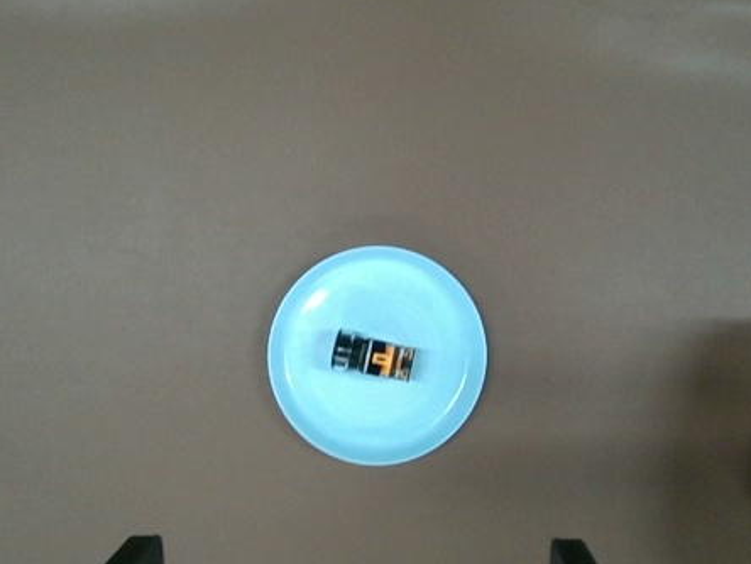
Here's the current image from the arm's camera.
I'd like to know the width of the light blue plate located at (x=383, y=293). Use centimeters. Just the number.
18.7
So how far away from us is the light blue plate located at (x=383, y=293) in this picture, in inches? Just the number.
22.5
